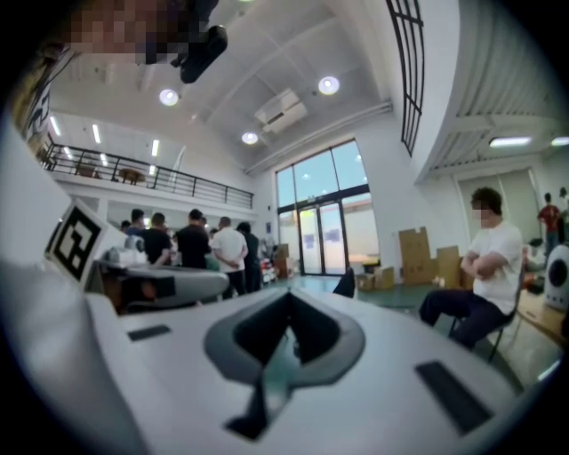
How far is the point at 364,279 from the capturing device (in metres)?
2.628

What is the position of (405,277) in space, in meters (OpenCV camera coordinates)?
(2.611, 1.246, 2.304)

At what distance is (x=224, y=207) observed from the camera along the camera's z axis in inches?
182.58

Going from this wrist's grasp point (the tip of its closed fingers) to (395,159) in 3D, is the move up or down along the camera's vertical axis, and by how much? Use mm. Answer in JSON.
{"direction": "up", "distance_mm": 1792}

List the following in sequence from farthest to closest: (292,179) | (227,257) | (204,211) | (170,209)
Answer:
1. (292,179)
2. (204,211)
3. (170,209)
4. (227,257)

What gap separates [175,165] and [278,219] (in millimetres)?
4322

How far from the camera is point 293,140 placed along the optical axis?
15.591 ft

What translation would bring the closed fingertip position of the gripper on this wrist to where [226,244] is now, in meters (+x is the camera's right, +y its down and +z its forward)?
(-0.868, 0.250, 1.590)

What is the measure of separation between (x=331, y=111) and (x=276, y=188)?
12.241ft

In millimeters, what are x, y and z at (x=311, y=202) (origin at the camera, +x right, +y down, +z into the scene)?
(765, -735, 4653)

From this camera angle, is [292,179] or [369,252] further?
[292,179]

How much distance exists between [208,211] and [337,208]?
439.3cm

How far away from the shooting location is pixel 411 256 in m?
2.310

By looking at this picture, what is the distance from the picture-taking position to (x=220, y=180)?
15.656 ft

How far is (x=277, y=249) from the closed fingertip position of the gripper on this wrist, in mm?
4822

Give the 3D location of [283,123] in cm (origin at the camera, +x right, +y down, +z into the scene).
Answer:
(-24.2, -339.0, 392.9)

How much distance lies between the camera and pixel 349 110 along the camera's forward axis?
3433mm

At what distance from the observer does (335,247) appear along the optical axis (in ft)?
13.313

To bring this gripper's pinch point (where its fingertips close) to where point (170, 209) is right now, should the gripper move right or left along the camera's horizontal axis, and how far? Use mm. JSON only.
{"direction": "left", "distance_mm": 3687}

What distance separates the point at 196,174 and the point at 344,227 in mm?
5378

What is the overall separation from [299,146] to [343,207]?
2.832 meters

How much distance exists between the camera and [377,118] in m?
3.129

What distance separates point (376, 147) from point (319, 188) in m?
2.276

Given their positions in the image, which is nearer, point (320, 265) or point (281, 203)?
point (320, 265)

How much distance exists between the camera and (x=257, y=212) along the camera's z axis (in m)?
5.817

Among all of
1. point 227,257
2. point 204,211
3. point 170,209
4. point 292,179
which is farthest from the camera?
point 292,179

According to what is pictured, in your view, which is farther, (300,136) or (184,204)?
(300,136)
